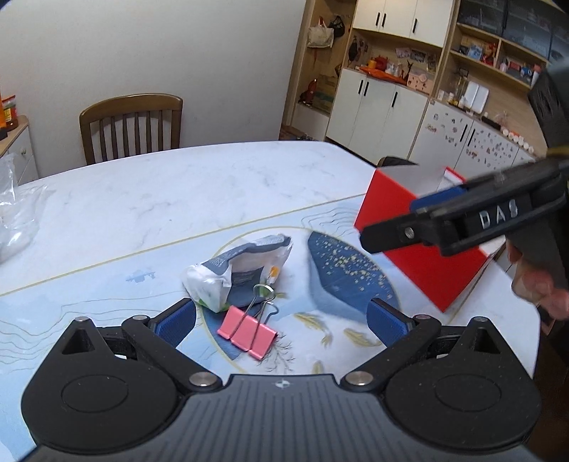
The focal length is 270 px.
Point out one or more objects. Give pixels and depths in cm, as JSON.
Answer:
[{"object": "clip", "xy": [248, 332], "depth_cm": 23.5}]

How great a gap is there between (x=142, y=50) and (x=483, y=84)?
239.5 centimetres

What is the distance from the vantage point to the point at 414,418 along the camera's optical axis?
0.04 meters

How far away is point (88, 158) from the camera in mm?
859

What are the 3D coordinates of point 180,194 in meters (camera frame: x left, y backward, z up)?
(0.168, -0.419, 0.072)

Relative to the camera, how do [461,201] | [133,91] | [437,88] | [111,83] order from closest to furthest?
[461,201] < [111,83] < [133,91] < [437,88]

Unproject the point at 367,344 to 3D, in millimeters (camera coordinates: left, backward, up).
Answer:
(-94, -263, -117)

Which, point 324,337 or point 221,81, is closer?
point 324,337

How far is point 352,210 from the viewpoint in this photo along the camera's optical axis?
0.47m

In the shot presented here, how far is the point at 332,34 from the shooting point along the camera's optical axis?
2.38 metres

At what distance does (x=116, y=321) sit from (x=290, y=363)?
0.594 ft

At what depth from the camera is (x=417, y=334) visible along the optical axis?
79 millimetres

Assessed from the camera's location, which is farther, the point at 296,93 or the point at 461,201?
the point at 296,93

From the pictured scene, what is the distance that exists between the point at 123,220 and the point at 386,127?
231.8 cm

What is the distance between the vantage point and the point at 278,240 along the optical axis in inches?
10.43

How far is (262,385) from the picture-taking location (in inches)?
2.24

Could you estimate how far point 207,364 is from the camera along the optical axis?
0.22 m

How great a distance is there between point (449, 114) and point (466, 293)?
6.190ft
